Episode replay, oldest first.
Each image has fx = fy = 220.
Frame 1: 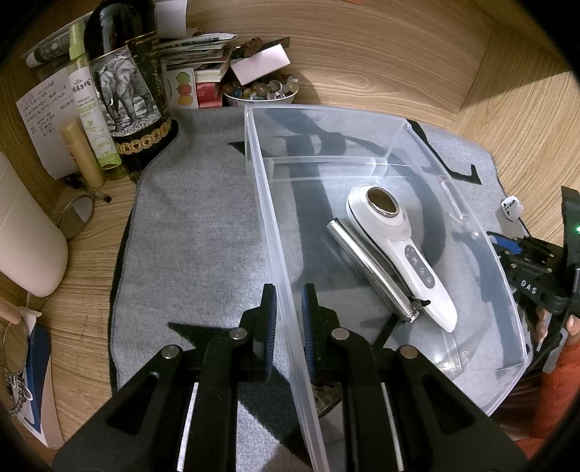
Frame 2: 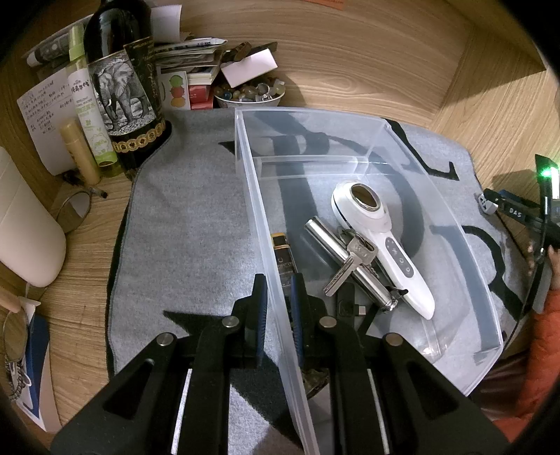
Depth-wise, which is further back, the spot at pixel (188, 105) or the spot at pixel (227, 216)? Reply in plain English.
The spot at pixel (188, 105), it's more distant.
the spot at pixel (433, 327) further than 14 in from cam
nope
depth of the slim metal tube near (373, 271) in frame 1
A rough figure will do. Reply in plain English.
6 in from the camera.
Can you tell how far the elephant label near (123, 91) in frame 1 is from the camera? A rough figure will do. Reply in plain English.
5 in, roughly.
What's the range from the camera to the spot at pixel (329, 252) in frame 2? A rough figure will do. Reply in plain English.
It's 7 in away.
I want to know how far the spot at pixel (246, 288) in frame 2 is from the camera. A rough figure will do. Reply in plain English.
6 in.
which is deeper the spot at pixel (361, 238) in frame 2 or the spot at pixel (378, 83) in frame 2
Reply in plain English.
The spot at pixel (378, 83) in frame 2 sits farther back.
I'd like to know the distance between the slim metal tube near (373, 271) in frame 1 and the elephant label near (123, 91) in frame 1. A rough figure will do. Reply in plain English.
Straight line: 10 in.
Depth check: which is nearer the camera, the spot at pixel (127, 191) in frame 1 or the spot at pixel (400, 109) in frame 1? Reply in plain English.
It looks like the spot at pixel (127, 191) in frame 1 is nearer.
